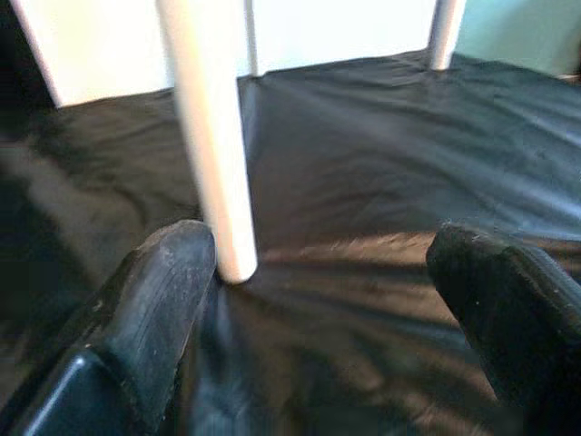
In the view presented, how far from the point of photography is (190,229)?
0.293ft

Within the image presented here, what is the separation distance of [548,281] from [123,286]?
3.00 inches

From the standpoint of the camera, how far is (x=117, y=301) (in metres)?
0.062

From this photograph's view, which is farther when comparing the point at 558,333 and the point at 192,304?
the point at 192,304

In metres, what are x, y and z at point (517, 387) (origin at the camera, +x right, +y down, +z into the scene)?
(0.041, 0.032, 0.068)

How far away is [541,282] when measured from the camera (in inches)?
2.58

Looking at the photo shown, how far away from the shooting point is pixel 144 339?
0.062 m

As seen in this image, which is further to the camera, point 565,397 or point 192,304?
point 192,304

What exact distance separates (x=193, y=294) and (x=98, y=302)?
2.7 centimetres

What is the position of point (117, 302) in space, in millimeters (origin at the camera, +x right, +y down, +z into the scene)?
(-30, 15, 62)

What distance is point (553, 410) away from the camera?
6.1cm

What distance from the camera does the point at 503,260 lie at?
0.240ft

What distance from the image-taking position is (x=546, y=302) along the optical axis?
6.3 centimetres

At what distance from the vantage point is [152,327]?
0.210 feet

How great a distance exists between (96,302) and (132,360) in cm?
1.2
